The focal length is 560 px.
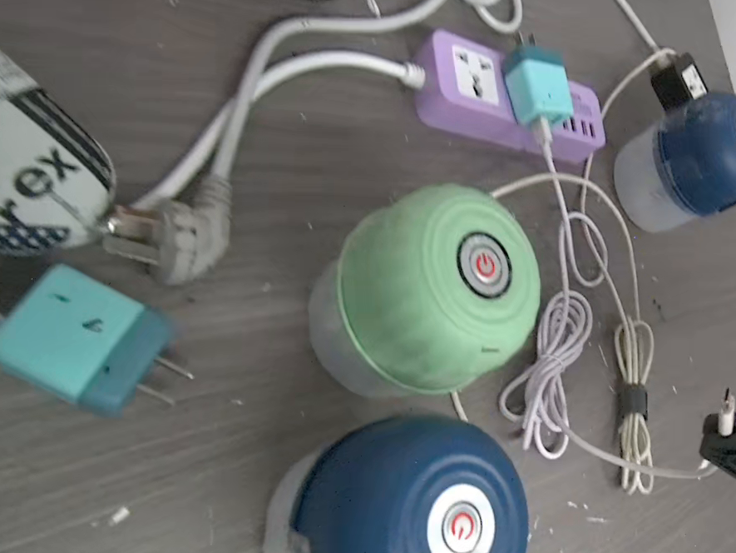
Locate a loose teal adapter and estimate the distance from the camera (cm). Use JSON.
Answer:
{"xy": [77, 341], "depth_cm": 25.7}

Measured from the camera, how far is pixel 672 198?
0.426 m

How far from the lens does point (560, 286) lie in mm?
415

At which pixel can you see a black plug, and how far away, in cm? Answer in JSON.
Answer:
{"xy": [673, 80], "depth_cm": 53.2}

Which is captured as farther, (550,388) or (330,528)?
(550,388)

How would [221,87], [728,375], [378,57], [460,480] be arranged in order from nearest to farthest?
[460,480] → [221,87] → [378,57] → [728,375]

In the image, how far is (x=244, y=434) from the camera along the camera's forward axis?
0.295 m

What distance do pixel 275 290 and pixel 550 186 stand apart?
236mm

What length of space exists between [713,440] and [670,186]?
26.6cm

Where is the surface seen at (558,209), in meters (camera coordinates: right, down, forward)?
(0.152, -0.053, 0.436)

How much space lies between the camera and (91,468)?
270mm

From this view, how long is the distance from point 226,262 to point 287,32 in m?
0.136

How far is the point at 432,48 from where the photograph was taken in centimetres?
38.3

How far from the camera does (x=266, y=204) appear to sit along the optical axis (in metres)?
0.335

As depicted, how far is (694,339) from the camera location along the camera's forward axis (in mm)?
469

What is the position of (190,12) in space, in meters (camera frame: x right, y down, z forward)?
(-0.084, -0.127, 0.351)

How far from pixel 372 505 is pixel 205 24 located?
263 mm

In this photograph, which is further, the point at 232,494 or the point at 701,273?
the point at 701,273

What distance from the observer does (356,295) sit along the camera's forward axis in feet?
0.834
